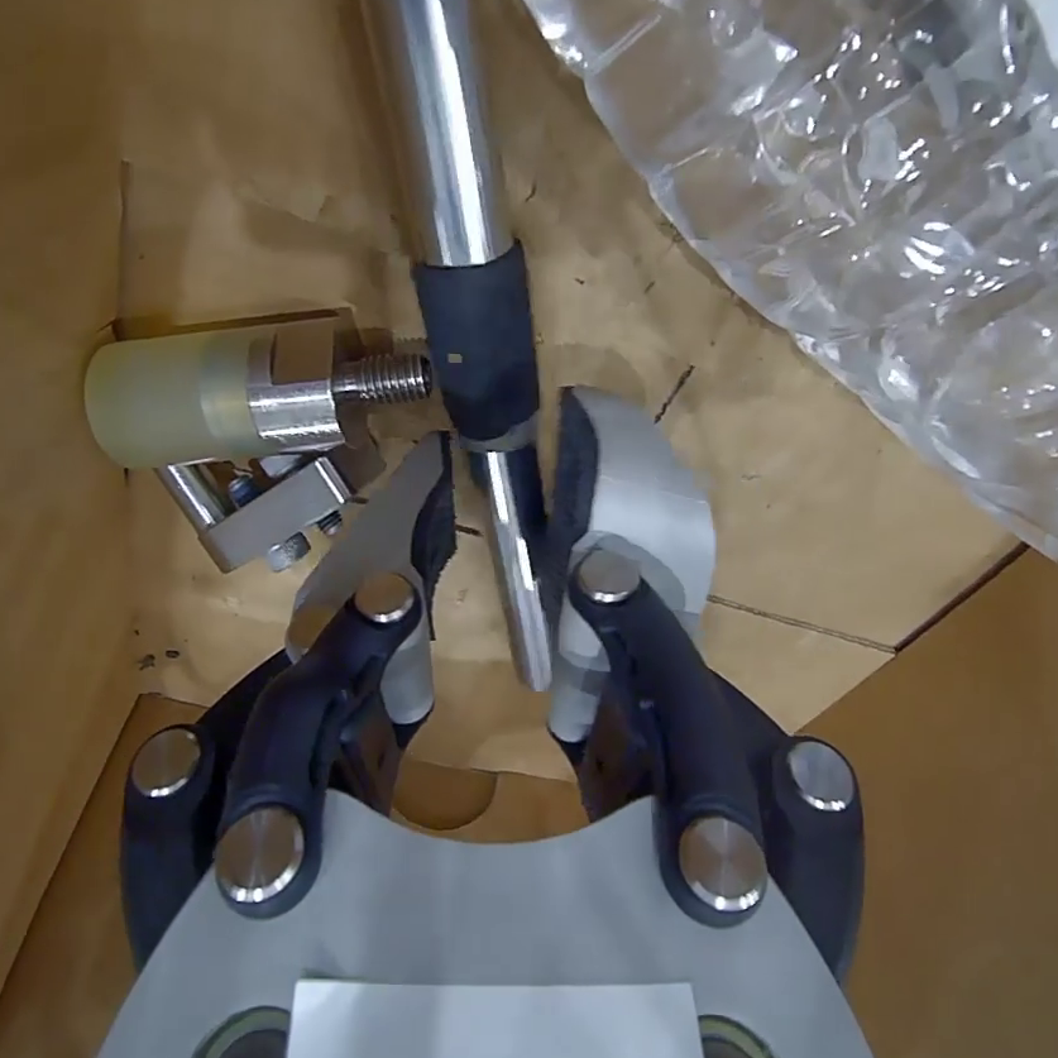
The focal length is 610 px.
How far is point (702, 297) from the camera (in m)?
0.118
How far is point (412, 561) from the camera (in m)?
0.101
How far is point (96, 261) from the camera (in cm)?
10.5
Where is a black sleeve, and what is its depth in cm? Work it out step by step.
Pixel: (480, 334)
Endpoints: (468, 266), (507, 448)
Size in pixels = √((507 - 468)² + (448 - 266)²) = 186 px
Real size ≈ 3.3 cm
Depth = focal length × real size / size in pixels = 610 × 3.3 / 186 = 10.8 cm
